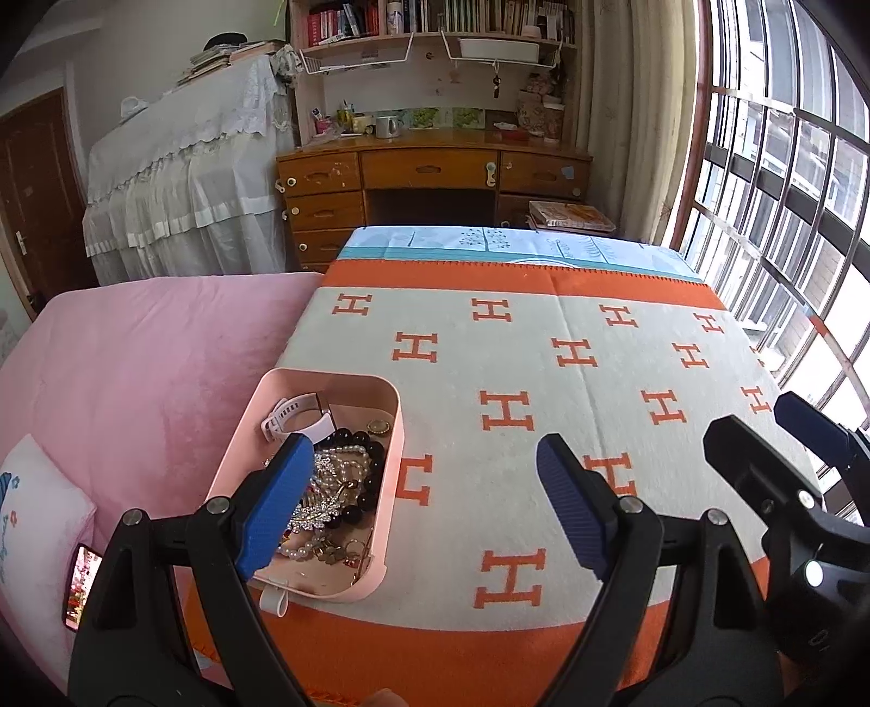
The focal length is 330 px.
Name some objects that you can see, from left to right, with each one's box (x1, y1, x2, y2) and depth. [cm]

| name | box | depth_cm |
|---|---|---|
| pink storage tray | [208, 368, 404, 616] | 29.3 |
| pink watch | [260, 393, 337, 444] | 25.4 |
| wooden desk | [278, 129, 592, 271] | 115.8 |
| metal mug | [375, 116, 400, 139] | 110.2 |
| book | [529, 201, 616, 233] | 90.3 |

